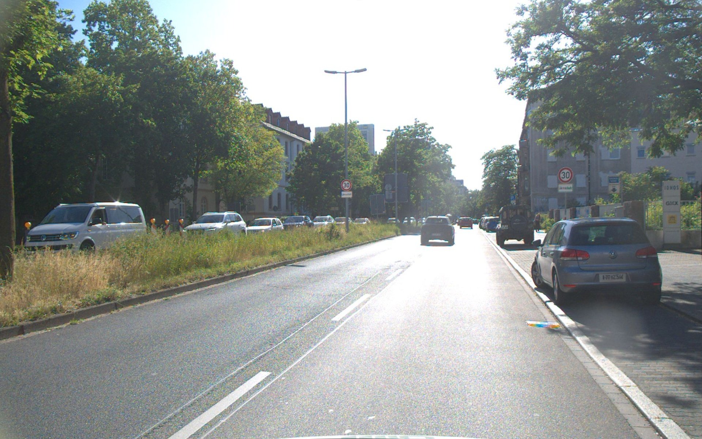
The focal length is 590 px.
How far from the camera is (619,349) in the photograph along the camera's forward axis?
708 cm

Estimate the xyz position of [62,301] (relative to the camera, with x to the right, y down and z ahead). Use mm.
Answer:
(-4301, 1195, 8627)

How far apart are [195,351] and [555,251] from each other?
7078mm

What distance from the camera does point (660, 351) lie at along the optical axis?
6866 millimetres

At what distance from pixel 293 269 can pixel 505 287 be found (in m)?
6.25

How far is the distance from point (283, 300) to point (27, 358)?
4.92 meters

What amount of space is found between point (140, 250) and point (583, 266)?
28.7 ft

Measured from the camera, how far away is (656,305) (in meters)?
10.1

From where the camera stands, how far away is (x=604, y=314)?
9495 millimetres

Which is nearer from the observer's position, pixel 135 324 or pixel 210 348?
pixel 210 348

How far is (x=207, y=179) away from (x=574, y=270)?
59140mm

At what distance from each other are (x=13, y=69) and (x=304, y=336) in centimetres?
563

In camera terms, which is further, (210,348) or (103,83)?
(103,83)

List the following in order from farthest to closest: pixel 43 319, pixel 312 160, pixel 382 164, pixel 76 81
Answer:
pixel 312 160
pixel 382 164
pixel 76 81
pixel 43 319

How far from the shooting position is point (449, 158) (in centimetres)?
6540

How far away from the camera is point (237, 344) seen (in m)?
7.04

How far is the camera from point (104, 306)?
30.3 ft

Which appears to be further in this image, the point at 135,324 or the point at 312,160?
the point at 312,160

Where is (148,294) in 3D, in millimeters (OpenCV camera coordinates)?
(-3736, 1336, 10585)

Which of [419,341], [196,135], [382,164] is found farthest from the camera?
[382,164]

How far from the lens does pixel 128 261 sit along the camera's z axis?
11503mm

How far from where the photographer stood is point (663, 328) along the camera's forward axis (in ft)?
26.9

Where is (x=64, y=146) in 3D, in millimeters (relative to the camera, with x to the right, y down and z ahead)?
(-18130, -4096, 36600)
